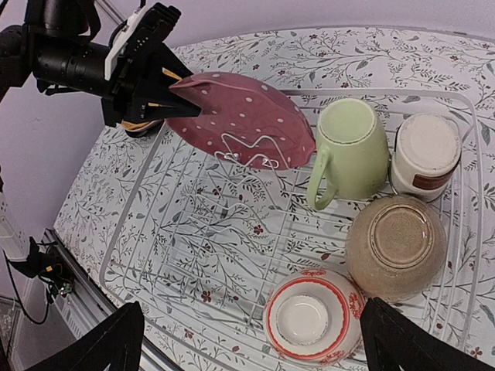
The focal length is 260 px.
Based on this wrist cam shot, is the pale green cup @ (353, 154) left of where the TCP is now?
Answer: no
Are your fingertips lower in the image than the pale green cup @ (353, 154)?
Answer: Yes.
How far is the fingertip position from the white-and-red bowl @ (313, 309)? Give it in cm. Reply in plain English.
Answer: Straight-line range from the fingertips to the white-and-red bowl @ (313, 309): 13.9 centimetres.
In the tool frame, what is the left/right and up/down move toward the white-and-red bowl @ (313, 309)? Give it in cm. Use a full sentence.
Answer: Aligning the claw with the white-and-red bowl @ (313, 309) in the tool frame takes 5.6 centimetres right and 10.0 centimetres down.
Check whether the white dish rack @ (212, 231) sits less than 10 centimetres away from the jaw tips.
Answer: no
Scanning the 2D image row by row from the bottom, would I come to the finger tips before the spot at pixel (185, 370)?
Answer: No.
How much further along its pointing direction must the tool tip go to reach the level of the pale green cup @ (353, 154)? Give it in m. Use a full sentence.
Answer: The remaining forward travel before the fingers are even with the pale green cup @ (353, 154) is 0.150 metres.
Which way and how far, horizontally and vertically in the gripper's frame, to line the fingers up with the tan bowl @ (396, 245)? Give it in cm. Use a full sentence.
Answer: Aligning the claw with the tan bowl @ (396, 245) in the gripper's frame takes 12.7 centimetres right and 4.6 centimetres down.
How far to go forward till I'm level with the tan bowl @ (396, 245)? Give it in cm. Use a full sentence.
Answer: To be level with the tan bowl @ (396, 245), the gripper must still advance 9.5 centimetres.
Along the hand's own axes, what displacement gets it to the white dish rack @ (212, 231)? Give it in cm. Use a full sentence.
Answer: The hand-frame displacement from the fingertips to the white dish rack @ (212, 231) is 5.6 centimetres left, 14.7 centimetres down and 26.6 centimetres forward.
